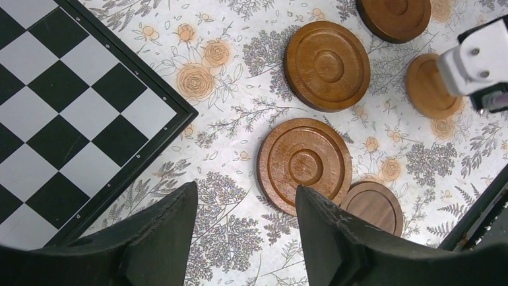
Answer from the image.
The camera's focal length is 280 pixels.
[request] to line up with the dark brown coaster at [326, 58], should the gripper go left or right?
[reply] Right
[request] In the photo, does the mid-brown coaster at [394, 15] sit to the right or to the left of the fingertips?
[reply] Right
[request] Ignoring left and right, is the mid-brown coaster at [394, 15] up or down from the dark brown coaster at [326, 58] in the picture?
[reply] Up
